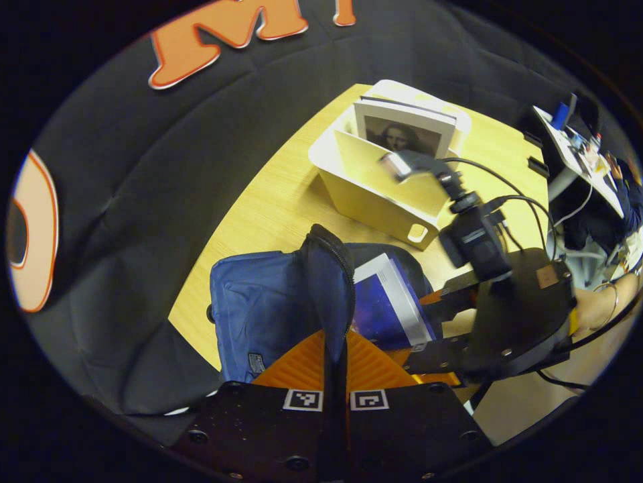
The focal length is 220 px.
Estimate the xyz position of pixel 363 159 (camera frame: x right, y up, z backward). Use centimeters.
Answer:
(7.9, 17.8, -37.9)

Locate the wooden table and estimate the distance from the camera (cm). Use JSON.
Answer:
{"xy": [266, 200], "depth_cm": 53.7}

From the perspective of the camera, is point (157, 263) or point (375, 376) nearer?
point (375, 376)

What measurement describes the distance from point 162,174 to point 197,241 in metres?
0.248

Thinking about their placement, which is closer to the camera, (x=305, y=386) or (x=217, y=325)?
(x=305, y=386)

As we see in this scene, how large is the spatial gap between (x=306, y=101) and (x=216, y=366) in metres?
0.887

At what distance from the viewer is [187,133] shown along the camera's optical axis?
0.275 metres

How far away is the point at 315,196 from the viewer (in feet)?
1.669

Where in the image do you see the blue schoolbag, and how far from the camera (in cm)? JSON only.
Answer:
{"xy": [255, 312], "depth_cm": 34.4}

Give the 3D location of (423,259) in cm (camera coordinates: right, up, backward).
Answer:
(20.6, -4.0, -39.6)

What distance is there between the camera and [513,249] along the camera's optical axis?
1.128ft

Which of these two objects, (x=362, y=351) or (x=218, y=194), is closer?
(x=362, y=351)

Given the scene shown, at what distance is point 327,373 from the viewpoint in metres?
0.085

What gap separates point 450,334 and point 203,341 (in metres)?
0.590

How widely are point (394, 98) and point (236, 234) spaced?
54.7 centimetres

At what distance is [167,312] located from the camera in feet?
1.594

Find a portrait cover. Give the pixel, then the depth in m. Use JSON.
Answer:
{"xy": [405, 131], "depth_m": 0.279}

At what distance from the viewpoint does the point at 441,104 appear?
0.344m

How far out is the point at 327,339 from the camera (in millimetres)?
112

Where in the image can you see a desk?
(559, 142)

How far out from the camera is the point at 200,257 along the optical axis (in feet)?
1.727

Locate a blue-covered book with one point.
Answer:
(386,308)

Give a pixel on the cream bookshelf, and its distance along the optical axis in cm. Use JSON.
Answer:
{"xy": [380, 185], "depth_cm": 43.2}
